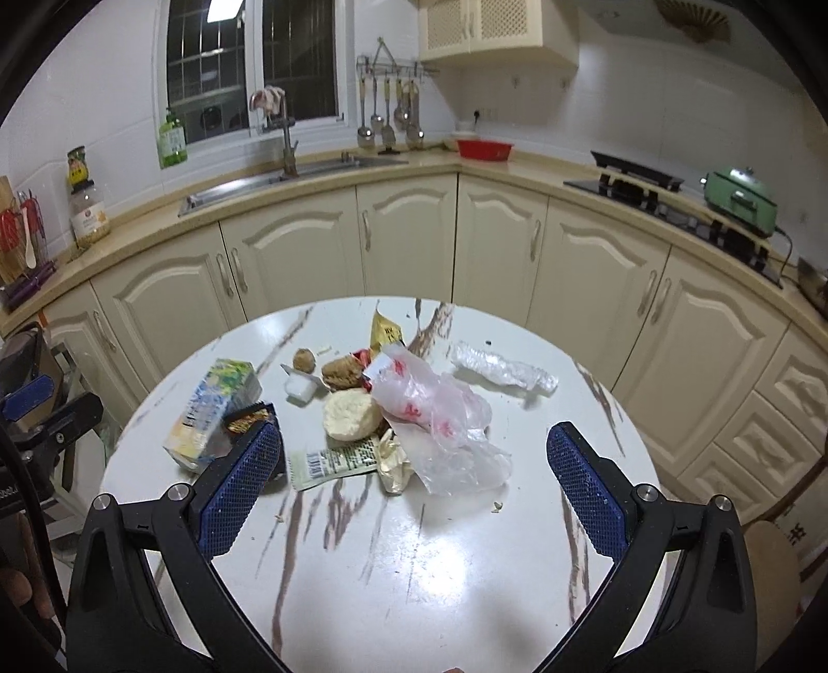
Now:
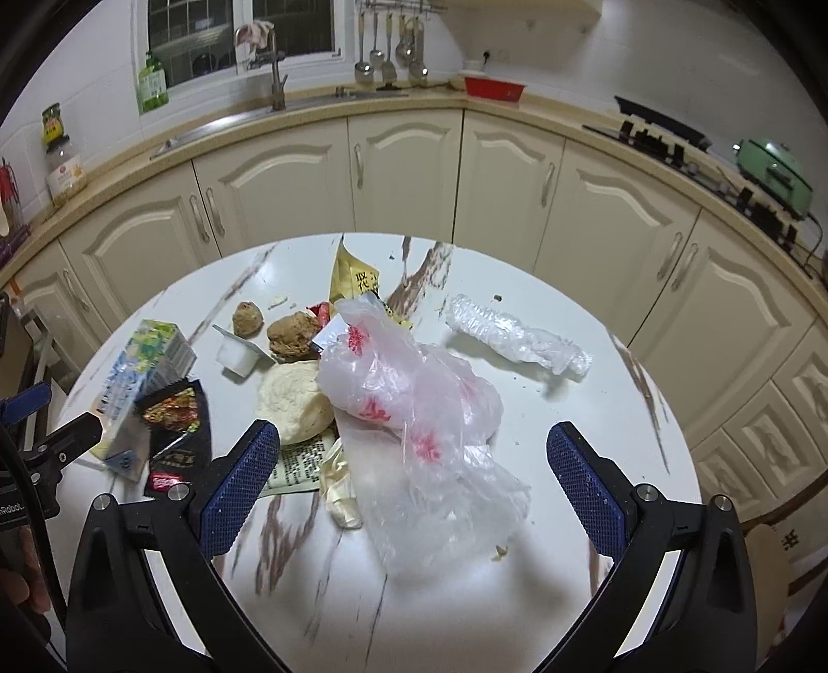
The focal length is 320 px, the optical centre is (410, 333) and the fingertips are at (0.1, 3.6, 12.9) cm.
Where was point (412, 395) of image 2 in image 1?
[434, 400]
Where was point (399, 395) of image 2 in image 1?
[426, 399]
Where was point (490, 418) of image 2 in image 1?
[483, 416]
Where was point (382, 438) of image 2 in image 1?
[416, 428]
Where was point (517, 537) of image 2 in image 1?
[508, 496]
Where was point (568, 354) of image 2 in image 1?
[538, 377]
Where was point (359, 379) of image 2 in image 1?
[402, 391]
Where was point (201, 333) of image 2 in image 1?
[263, 371]
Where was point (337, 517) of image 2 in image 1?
[386, 485]
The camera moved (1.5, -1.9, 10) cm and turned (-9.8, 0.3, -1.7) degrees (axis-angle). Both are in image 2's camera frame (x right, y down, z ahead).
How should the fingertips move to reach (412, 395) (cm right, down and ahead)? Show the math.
In image 1: (434, 400)
Lens distortion: small
Corrected for the turn = (434, 400) rotated by (9.8, -0.3, 1.7) degrees = (431, 345)
Disparity in y = 345 − 395 = -50 px
Pixels from centre = 345 − 333 = 12 px
Depth = (focal length × move down − pixels from centre × move ahead) / disparity = (320 × (-1.9) − 12 × 10) / (-50) = (-608 − 120) / (-50) = -728 / (-50) = 14.6 cm
Right of the camera = (x − centre x) × depth / focal length = (412 − 410) × 14.6 / 320 = 0.1 cm
Down from the camera = (y − centre y) × depth / focal length = (395 − 333) × 14.6 / 320 = 2.8 cm
Offset = (right, down, depth) − fingertips = (0.1, 2.8, 14.6) − (0.1, 3.6, 12.9) = (0.0, -0.8, 1.7) cm
Between the fingers? no
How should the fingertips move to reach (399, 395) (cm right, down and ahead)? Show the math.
In image 1: (426, 399)
Lens distortion: small
Corrected for the turn = (426, 399) rotated by (9.8, -0.3, 1.7) degrees = (423, 344)
Disparity in y = 344 − 395 = -51 px
Pixels from centre = 344 − 333 = 11 px
Depth = (focal length × move down − pixels from centre × move ahead) / disparity = (320 × (-1.9) − 11 × 10) / (-51) = (-608 − 110) / (-51) = -718 / (-51) = 14.1 cm
Right of the camera = (x − centre x) × depth / focal length = (399 − 410) × 14.1 / 320 = -0.5 cm
Down from the camera = (y − centre y) × depth / focal length = (395 − 333) × 14.1 / 320 = 2.7 cm
Offset = (right, down, depth) − fingertips = (-0.5, 2.7, 14.1) − (0.1, 3.6, 12.9) = (-0.6, -0.9, 1.2) cm
Between the fingers? maybe
